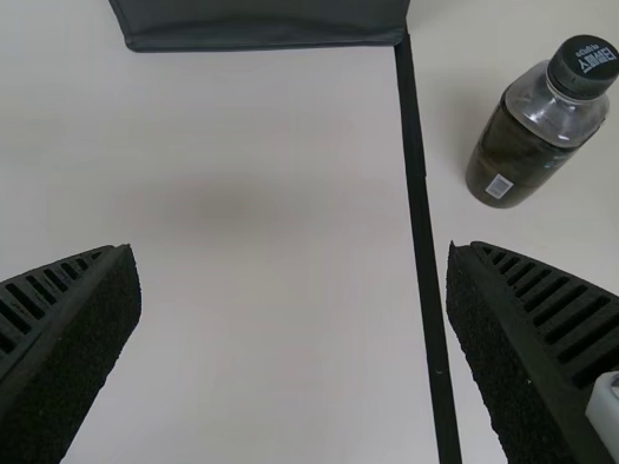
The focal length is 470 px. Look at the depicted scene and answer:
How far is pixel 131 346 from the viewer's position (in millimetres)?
378

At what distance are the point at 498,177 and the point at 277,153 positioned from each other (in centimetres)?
20.1

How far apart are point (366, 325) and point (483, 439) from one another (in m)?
0.12

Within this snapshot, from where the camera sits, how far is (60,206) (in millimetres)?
426

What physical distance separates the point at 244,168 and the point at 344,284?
14.5 cm

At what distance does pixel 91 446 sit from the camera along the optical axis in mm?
350

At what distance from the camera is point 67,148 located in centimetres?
44.9

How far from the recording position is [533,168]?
0.35 meters

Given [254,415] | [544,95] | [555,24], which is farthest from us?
[555,24]

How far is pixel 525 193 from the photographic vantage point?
38.9 cm

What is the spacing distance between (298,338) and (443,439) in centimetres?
13.5

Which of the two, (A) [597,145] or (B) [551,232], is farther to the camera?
(A) [597,145]

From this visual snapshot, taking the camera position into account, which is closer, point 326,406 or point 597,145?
point 326,406

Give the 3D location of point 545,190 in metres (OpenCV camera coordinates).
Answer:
(0.223, -0.040, 0.429)

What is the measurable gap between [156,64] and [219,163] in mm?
143

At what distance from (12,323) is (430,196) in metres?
0.38

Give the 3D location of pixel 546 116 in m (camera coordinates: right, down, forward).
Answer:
(0.162, -0.080, 0.309)

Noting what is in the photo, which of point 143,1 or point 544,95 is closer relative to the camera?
point 544,95

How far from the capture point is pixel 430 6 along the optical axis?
517 mm

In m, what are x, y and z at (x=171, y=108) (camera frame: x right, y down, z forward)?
(-0.138, -0.123, 0.466)

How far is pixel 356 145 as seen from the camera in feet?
1.47

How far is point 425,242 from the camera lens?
0.41 meters

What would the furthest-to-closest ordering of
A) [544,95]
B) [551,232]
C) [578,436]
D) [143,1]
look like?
1. [143,1]
2. [551,232]
3. [544,95]
4. [578,436]
